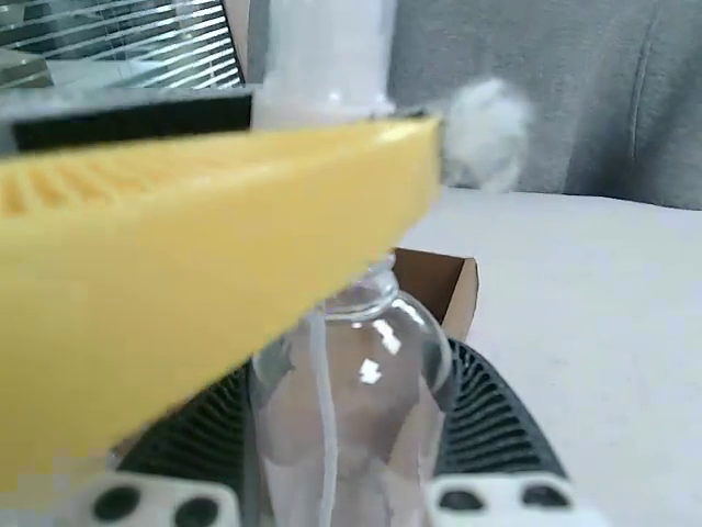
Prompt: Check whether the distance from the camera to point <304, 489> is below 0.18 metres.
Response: yes

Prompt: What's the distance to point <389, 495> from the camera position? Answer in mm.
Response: 102 millimetres

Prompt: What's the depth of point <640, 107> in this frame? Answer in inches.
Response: 17.0 inches

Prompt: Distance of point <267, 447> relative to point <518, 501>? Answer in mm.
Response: 49 millimetres

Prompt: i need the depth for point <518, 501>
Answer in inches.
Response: 2.9 inches

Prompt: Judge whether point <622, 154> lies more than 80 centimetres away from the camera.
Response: no

